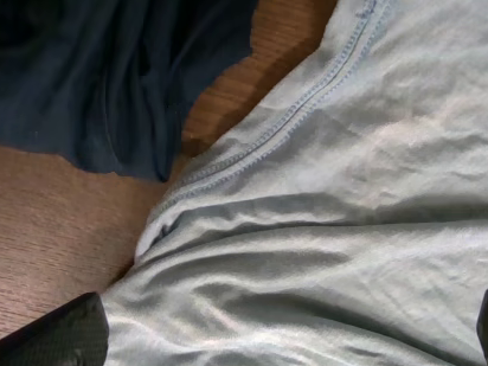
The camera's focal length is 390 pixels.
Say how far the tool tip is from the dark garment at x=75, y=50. Estimated at 123 millimeters.
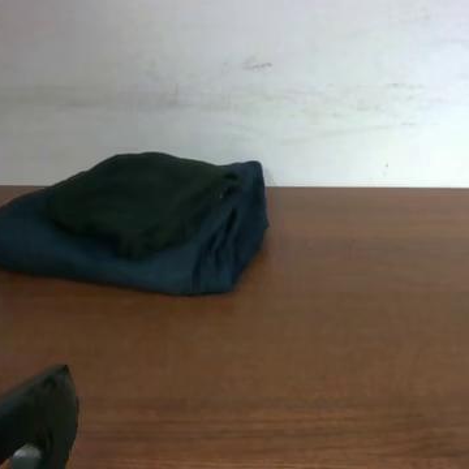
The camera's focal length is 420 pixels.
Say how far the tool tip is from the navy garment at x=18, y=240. Estimated at 407 millimeters.
